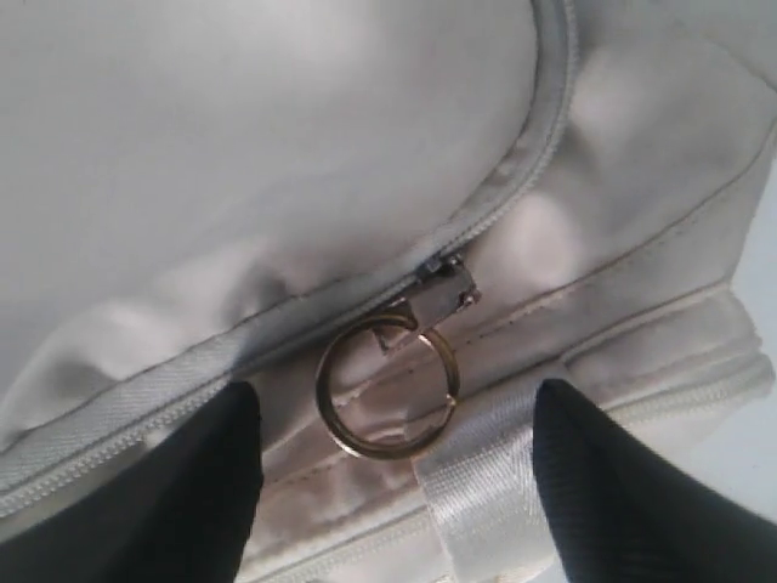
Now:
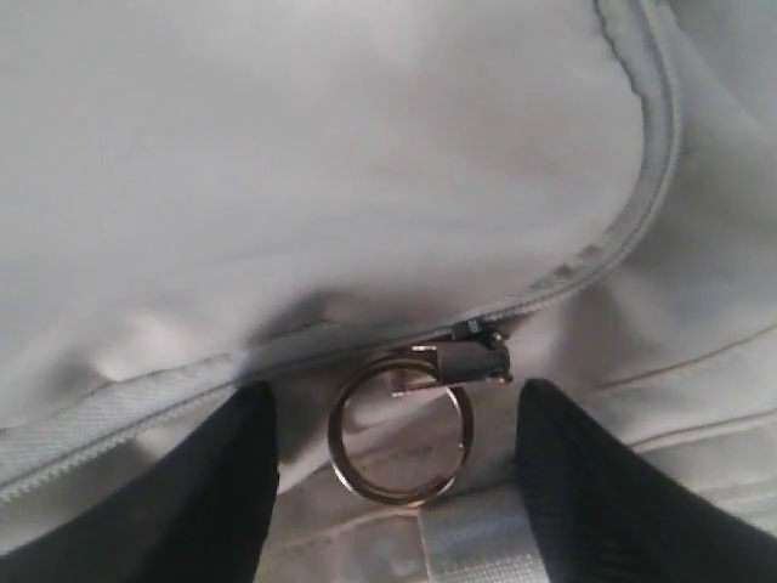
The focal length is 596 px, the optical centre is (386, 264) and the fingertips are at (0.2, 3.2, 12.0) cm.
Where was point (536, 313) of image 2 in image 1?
[488, 230]
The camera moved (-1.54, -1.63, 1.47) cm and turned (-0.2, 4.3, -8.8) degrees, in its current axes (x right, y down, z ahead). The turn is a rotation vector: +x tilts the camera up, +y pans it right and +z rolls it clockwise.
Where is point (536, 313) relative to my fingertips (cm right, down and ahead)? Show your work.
Match in image 1: (488, 230)
Lens distortion: small
With the camera's turn undone = (488, 230) rotated by (0.2, -4.3, 8.8) degrees = (447, 241)
Disparity in x = 447 - 536 = -89 px
Pixels from centre = 447 - 386 = 61 px
Depth = (focal length × move right - pixels from centre × move ahead) / disparity = (596 × (-1.54) - 61 × 1.47) / (-89) = (-917.84 - 89.67) / (-89) = -1007.51 / (-89) = 11.3 cm
Right of the camera = (x - centre x) × depth / focal length = (536 - 386) × 11.3 / 596 = 2.8 cm
Down from the camera = (y - centre y) × depth / focal length = (313 - 264) × 11.3 / 596 = 0.9 cm
From the fingertips = (right, down, depth) - fingertips = (2.8, 0.9, 11.3) - (0.2, 3.2, 12.0) = (2.6, -2.3, -0.7) cm
Would the fingertips close on that exact spot? no
